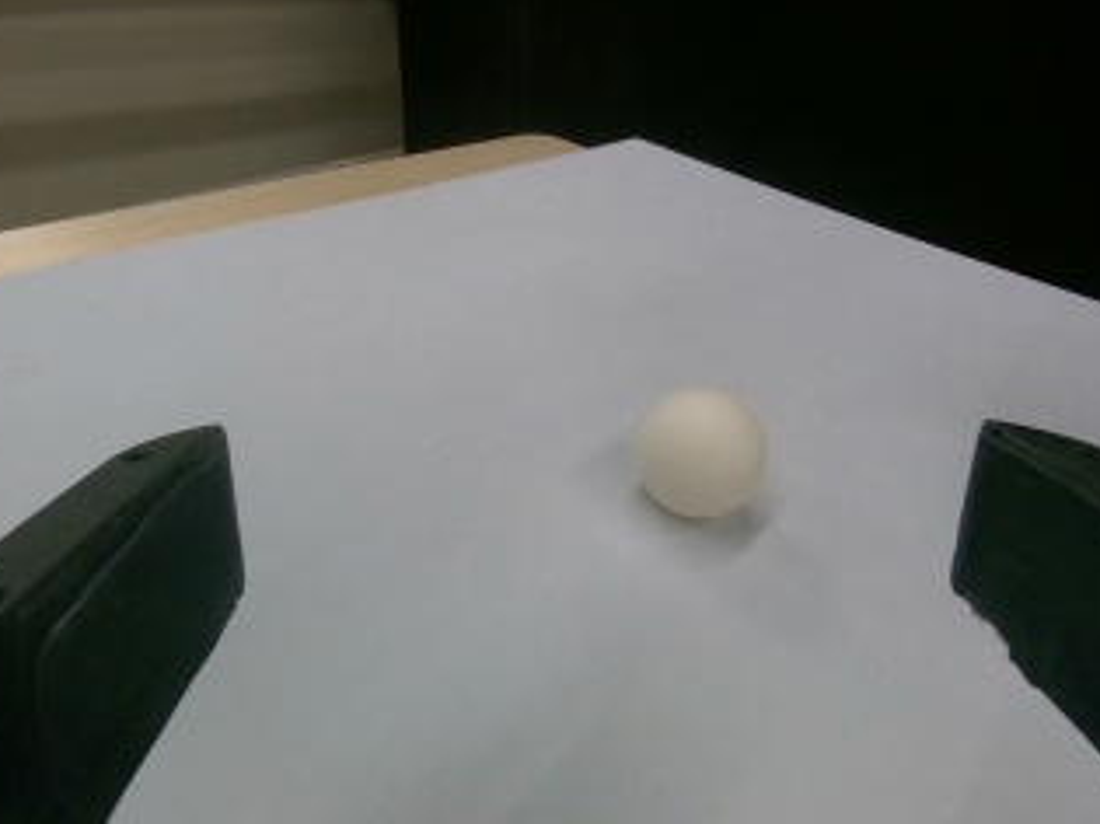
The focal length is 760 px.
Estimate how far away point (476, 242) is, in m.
0.40
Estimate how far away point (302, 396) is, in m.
0.28
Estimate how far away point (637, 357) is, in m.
0.32
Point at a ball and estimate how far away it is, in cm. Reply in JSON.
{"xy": [703, 452], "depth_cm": 21.9}
